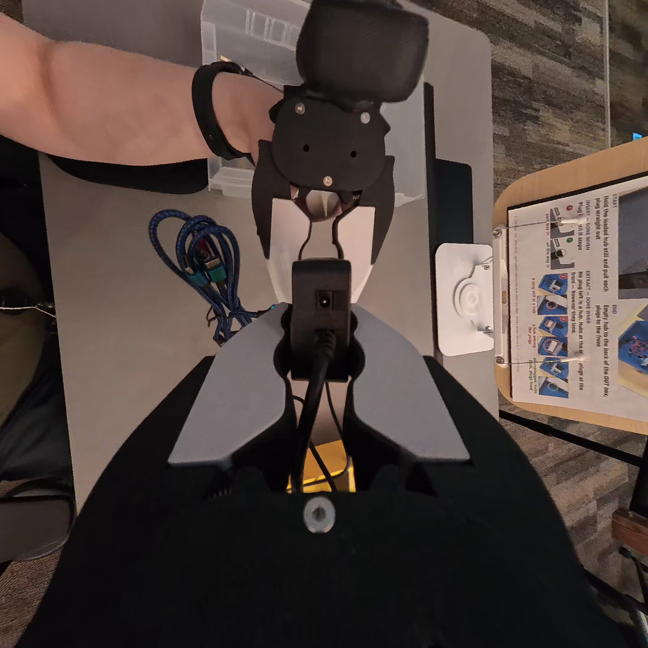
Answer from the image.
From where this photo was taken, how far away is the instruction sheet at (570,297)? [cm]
Around 36.4 cm
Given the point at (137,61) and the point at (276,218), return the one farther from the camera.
The point at (137,61)
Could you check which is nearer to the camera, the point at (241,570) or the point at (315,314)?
The point at (241,570)
